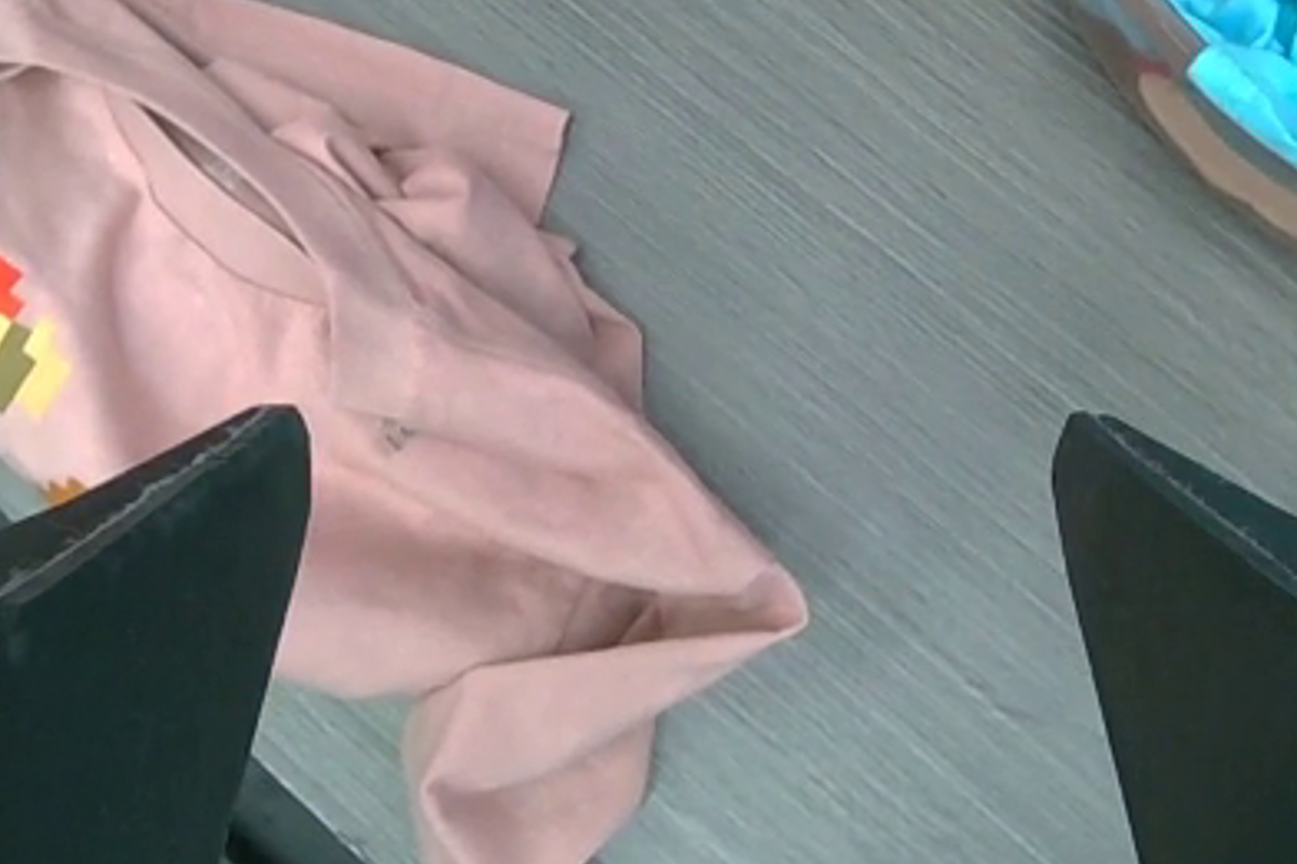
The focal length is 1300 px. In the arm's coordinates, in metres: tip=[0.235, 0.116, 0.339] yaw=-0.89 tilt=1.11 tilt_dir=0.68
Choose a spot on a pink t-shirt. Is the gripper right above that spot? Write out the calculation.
Pink t-shirt: pixel (57, 206)
Where the gripper would land: (683, 533)
Offset right in the image ≈ -0.212 m
Offset up in the image ≈ 0.106 m
Image right, in the arm's axes = (cos(yaw), sin(yaw)) = (cos(-0.89), sin(-0.89)) = (0.629, -0.777)
Image up, in the arm's axes = (-sin(yaw), cos(yaw)) = (0.777, 0.629)
Move = offset right * image right + offset up * image up = -0.212 * (0.629, -0.777) + 0.106 * (0.777, 0.629) = (-0.051, 0.231) m
Goal = tip + move = (0.235, 0.116) + (-0.051, 0.231) = (0.184, 0.347) m
Distance to move = sqrt((-0.051)^2 + 0.231^2) = 0.237 m
Lined up (within 0.02 m)? 0.237 >= 0.02, so no
